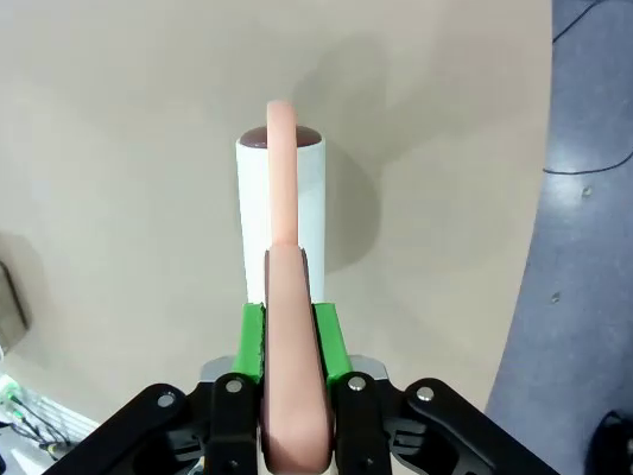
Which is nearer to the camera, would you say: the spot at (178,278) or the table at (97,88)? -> The table at (97,88).
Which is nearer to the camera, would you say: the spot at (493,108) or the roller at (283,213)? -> The roller at (283,213).
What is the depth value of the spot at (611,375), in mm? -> 1204 mm.
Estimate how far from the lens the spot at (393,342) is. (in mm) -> 311 mm.
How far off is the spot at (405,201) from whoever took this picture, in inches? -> 10.5 in.
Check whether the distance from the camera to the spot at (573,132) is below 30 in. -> No.
